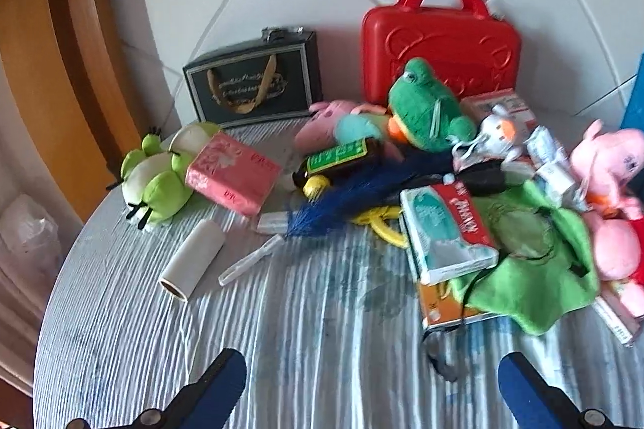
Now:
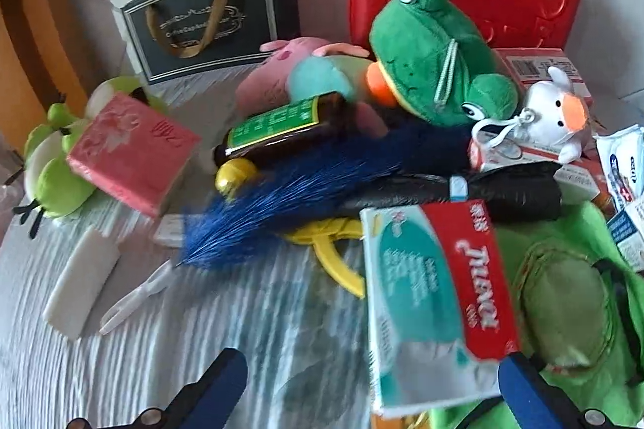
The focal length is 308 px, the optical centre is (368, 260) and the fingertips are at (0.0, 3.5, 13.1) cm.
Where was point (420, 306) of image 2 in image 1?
[438, 225]
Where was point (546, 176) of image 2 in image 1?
[494, 167]
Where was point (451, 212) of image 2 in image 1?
[447, 188]
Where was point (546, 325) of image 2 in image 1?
[507, 236]
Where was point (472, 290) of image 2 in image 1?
[462, 217]
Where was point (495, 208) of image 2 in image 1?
[469, 186]
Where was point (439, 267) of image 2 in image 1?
[444, 210]
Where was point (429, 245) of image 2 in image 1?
[437, 202]
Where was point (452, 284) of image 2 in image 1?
[451, 216]
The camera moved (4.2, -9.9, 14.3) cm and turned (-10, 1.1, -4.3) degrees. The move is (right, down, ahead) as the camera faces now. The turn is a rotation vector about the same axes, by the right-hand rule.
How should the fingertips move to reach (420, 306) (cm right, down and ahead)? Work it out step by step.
Same point in image 1: (438, 225)
Lens distortion: small
Without the rotation = (438, 225) rotated by (10, -1.1, 4.3) degrees = (439, 175)
Parallax in y = 175 - 306 = -131 px
Pixels from centre = 175 - 260 = -85 px
Depth = (focal length * move down - pixels from centre * move ahead) / parallax = (308 * (-9.9) - (-85) * 14.3) / (-131) = (-3049.2 - (-1215.5)) / (-131) = -1833.7 / (-131) = 14.0 cm
Right of the camera = (x - centre x) * depth / focal length = (420 - 368) * 14.0 / 308 = 2.4 cm
Down from the camera = (y - centre y) * depth / focal length = (306 - 260) * 14.0 / 308 = 2.1 cm
From the fingertips = (right, down, depth) - fingertips = (2.4, 2.1, 14.0) - (0.0, 3.5, 13.1) = (2.4, -1.4, 0.9) cm
If I closed now, would that point be between the fingertips? maybe
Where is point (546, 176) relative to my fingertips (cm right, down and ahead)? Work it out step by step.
Same point in image 1: (494, 167)
Lens distortion: significant, but it mostly cancels in the depth
Without the rotation = (494, 167) rotated by (10, -1.1, 4.3) degrees = (505, 116)
Parallax in y = 116 - 176 = -60 px
Pixels from centre = 116 - 260 = -144 px
Depth = (focal length * move down - pixels from centre * move ahead) / parallax = (308 * (-9.9) - (-144) * 14.3) / (-60) = (-3049.2 - (-2059.2)) / (-60) = -990 / (-60) = 16.5 cm
Right of the camera: about 11.2 cm
Down from the camera: about -5.3 cm
From the fingertips = (right, down, depth) - fingertips = (11.2, -5.3, 16.5) - (0.0, 3.5, 13.1) = (11.2, -8.8, 3.4) cm
If I closed now, would that point be between the fingertips? no
